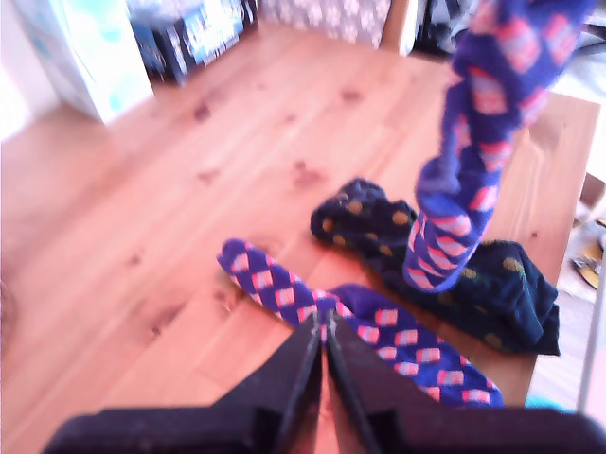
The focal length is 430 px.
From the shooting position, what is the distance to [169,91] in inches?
27.50

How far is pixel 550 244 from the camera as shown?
18.72 inches

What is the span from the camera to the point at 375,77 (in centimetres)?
70.7

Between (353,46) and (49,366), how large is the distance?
2.206ft

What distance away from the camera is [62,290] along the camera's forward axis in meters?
0.458

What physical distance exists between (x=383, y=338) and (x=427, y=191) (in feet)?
0.699

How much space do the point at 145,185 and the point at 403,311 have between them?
1.197ft

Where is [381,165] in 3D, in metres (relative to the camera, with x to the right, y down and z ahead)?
(0.095, -0.088, 0.569)

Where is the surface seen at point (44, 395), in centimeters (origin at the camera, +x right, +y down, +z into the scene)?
(-23.9, 14.7, 38.6)

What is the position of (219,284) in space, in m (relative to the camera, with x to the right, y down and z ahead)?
(-0.096, 0.056, 0.456)

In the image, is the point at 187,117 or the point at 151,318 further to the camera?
the point at 187,117

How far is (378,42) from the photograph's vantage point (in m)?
0.800

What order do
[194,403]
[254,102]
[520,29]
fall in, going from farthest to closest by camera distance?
1. [254,102]
2. [194,403]
3. [520,29]

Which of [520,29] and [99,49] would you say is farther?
[99,49]

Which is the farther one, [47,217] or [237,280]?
[47,217]

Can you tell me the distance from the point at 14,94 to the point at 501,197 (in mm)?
689

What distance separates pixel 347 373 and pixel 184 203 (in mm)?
477

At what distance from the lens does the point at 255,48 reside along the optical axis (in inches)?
30.75

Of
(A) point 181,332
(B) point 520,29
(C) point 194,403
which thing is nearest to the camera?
(B) point 520,29

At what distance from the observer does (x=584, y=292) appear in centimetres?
126.8

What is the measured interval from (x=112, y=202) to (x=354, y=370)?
1.706 feet

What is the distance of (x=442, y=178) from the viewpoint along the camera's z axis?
0.208 m

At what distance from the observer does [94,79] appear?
60.1cm
